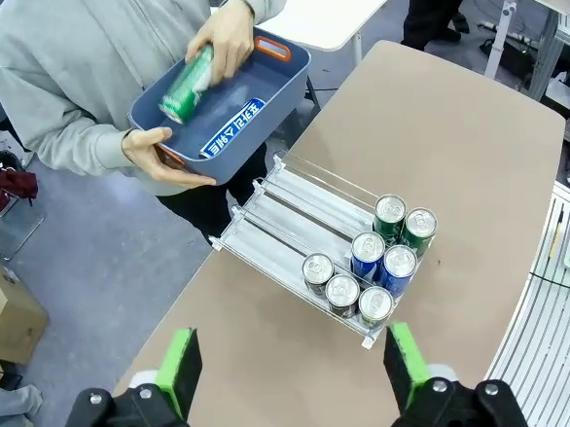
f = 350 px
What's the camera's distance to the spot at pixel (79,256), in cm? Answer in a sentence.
The image puts the spot at pixel (79,256) at a depth of 187.1 centimetres.

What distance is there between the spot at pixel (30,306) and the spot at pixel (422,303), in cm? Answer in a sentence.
The real-world distance between the spot at pixel (30,306) and the spot at pixel (422,303) is approximately 203.7 centimetres.

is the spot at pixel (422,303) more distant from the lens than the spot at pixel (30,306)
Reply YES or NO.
NO

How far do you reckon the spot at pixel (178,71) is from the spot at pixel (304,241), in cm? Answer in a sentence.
The 3D distance between the spot at pixel (178,71) and the spot at pixel (304,241) comes to 40.2 centimetres.

